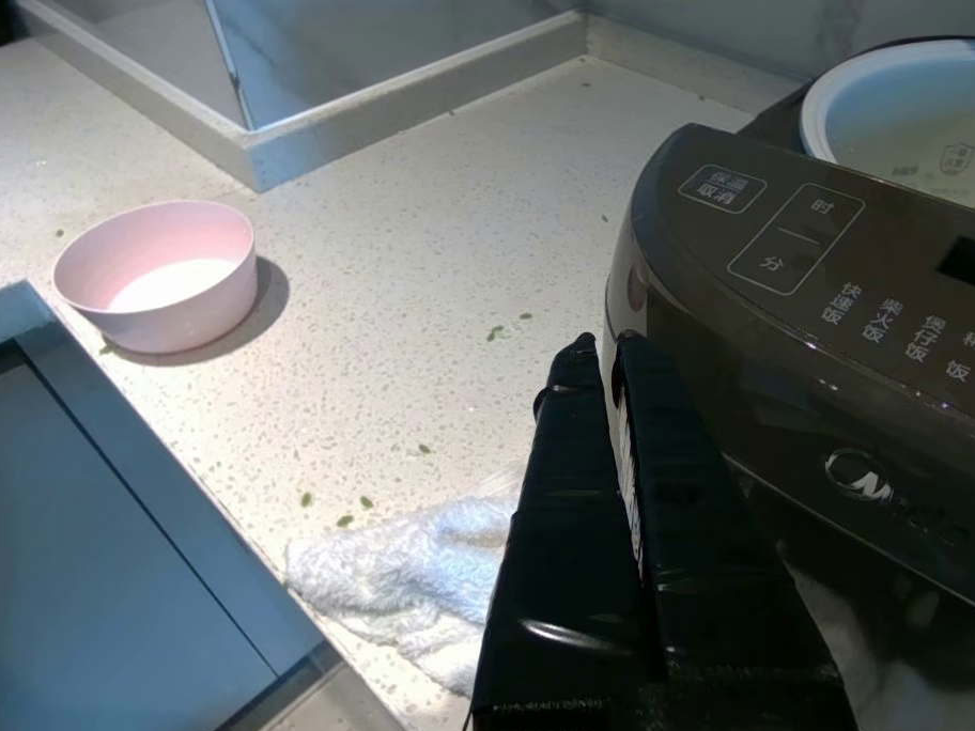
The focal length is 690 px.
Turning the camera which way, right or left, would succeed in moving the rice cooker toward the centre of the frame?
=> right
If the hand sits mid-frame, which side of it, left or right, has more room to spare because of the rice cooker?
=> left
